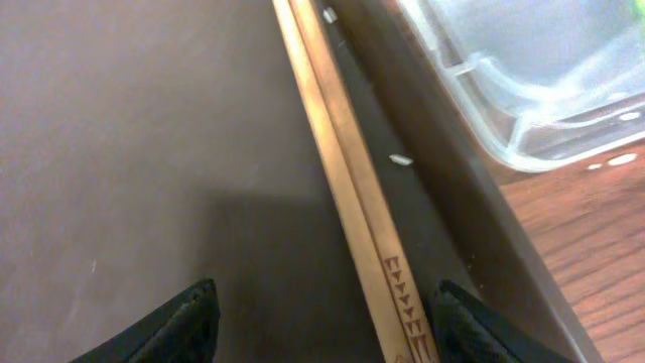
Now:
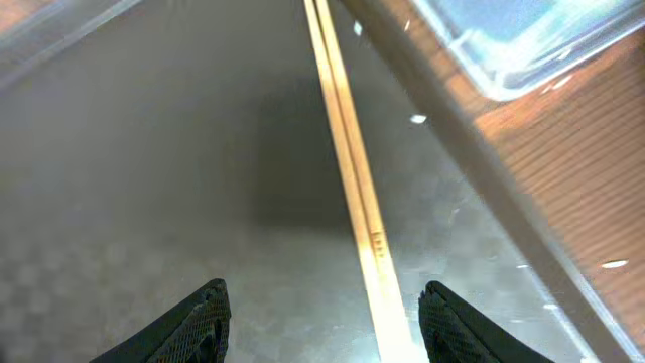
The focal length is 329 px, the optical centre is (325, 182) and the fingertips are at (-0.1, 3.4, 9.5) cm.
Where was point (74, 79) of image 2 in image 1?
out of view
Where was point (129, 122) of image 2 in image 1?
out of view
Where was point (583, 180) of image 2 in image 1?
out of view
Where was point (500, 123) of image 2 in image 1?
[519, 205]
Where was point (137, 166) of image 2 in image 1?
out of view
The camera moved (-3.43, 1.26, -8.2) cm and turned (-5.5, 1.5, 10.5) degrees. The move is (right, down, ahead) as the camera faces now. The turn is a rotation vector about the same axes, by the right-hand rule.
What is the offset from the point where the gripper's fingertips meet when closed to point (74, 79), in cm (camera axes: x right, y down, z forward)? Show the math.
Same point in image 1: out of view, so can't triangulate
Estimated depth ≈ 20.6 cm
Right of the camera ≈ -16.0 cm
Down from the camera ≈ -6.6 cm
From the fingertips = (right, down, depth) - fingertips = (-16.0, -6.6, 20.6) - (-0.1, 3.4, 9.5) = (-15.9, -10.0, 11.1) cm
Between the fingers? no
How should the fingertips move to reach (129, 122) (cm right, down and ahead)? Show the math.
Same point in image 1: out of view, so can't triangulate
Estimated depth ≈ 19.8 cm
Right of the camera = (x - centre x) × depth / focal length = (129 - 325) × 19.8 / 329 = -11.8 cm
Down from the camera = (y - centre y) × depth / focal length = (122 - 182) × 19.8 / 329 = -3.6 cm
From the fingertips = (right, down, depth) - fingertips = (-11.8, -3.6, 19.8) - (-0.1, 3.4, 9.5) = (-11.7, -7.0, 10.3) cm
Between the fingers? no
